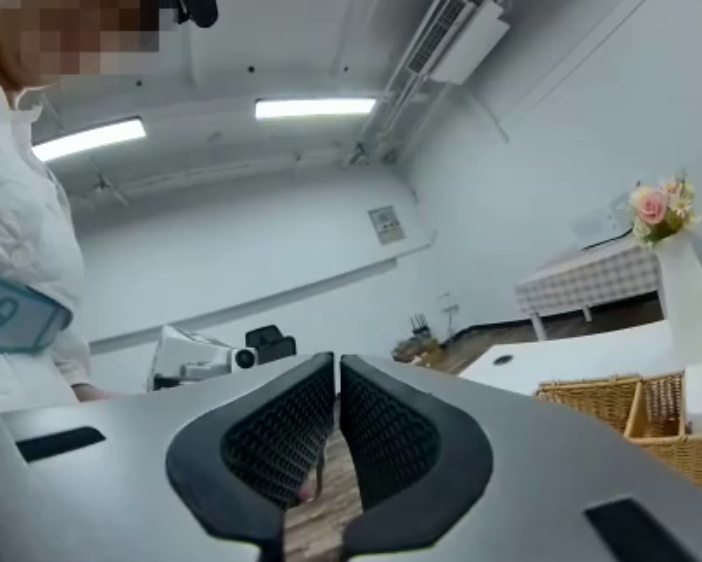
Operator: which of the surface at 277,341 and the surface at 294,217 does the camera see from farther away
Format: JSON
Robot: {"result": "surface at 294,217"}
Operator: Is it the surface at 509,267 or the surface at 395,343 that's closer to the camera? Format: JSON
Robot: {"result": "surface at 509,267"}
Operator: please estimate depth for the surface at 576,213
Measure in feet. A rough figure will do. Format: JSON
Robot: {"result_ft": 6}
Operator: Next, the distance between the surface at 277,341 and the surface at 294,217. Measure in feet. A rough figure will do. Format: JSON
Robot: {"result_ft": 5}
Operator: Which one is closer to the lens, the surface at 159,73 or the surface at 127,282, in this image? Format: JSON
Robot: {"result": "surface at 159,73"}
